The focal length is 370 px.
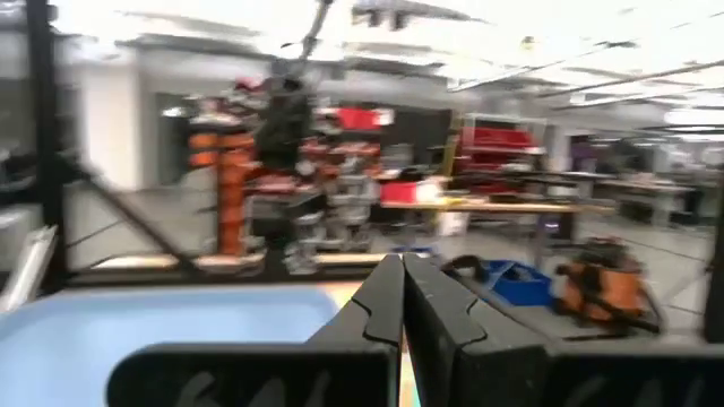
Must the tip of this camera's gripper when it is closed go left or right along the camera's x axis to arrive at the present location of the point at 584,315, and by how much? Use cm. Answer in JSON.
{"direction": "right", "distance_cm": 148.7}

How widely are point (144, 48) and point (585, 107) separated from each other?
610.1cm

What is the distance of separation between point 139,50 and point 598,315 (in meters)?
5.703

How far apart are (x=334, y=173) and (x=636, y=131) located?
502.3 centimetres

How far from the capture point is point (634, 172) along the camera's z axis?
509.3cm

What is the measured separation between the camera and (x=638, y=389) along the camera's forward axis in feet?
0.113

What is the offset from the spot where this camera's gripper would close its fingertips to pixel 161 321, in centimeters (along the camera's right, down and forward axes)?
(-30.6, 15.0, 42.0)

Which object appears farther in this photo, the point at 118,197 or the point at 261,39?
the point at 261,39

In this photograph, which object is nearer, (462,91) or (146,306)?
(146,306)

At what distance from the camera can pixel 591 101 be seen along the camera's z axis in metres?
5.191

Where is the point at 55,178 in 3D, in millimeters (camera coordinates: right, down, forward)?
(-497, -45, 583)

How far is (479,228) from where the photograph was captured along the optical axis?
542.2 cm

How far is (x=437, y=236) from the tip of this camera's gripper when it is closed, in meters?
4.857

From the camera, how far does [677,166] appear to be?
16.508 ft

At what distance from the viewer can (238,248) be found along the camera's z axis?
100.94 inches

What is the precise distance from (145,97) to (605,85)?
6294mm

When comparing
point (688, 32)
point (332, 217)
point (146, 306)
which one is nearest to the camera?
point (146, 306)

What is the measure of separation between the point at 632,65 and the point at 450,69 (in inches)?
92.85

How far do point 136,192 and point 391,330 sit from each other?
18.755 ft

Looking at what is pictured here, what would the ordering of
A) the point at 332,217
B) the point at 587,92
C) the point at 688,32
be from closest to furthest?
the point at 332,217 → the point at 688,32 → the point at 587,92

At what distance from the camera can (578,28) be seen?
176.35 inches

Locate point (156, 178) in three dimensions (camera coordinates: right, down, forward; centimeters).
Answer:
(-279.0, -37.8, 489.2)

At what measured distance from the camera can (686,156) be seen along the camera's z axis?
5013 millimetres

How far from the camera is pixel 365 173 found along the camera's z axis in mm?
2352

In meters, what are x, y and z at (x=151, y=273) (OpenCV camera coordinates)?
(-0.391, 0.123, 0.667)

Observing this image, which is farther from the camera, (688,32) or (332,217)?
(688,32)

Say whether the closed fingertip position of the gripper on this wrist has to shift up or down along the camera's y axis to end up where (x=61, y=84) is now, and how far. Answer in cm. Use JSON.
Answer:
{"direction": "up", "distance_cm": 21.2}
